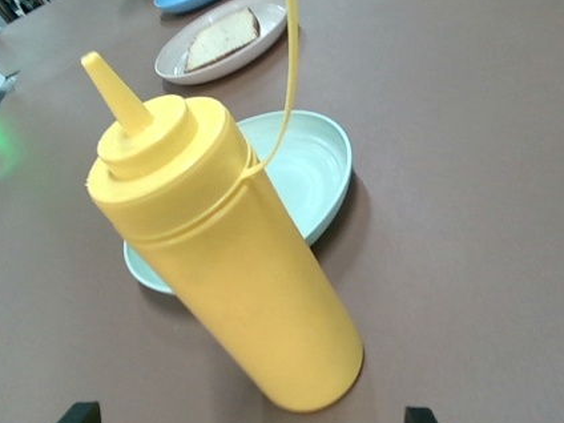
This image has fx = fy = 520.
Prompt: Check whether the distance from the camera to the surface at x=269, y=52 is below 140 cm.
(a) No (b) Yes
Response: (b)

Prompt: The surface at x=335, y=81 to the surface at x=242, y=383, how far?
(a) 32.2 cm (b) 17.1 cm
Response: (a)

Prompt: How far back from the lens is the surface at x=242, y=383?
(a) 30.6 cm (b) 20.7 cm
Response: (a)

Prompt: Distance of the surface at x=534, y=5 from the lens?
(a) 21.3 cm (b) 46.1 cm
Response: (b)

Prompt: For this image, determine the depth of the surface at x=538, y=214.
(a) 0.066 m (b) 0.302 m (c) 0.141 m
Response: (b)

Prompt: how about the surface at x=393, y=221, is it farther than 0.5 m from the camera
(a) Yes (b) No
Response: (b)

